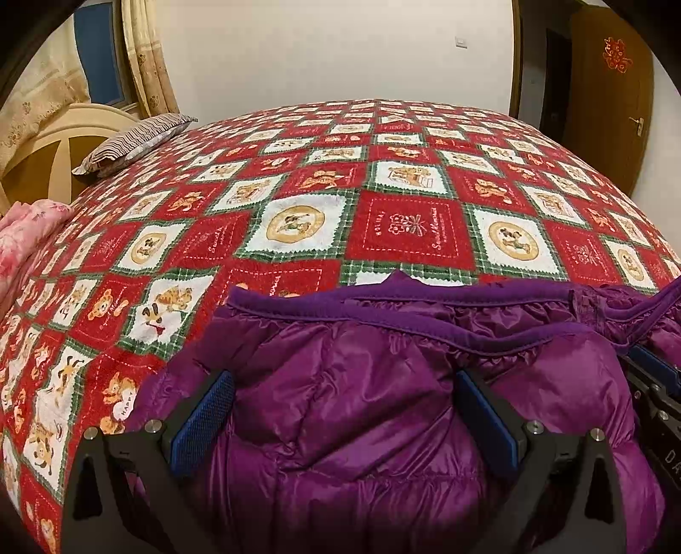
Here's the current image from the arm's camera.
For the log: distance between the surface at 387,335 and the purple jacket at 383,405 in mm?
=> about 29 mm
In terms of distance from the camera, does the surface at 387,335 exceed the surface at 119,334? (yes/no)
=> no
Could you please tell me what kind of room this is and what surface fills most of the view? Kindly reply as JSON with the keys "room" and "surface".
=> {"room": "bedroom", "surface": "bed with a red, white and green patchwork cover"}
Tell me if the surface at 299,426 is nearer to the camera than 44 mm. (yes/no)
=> no
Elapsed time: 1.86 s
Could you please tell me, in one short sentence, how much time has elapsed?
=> The elapsed time is 1.86 s.
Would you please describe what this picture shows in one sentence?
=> A shiny purple quilted garment lies between dark gripper jaws at the near edge of a bed with a red, white and green patchwork cover, with curtains on the left and a brown door on the right.
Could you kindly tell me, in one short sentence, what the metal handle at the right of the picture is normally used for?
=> It is used for opening and closing the door.
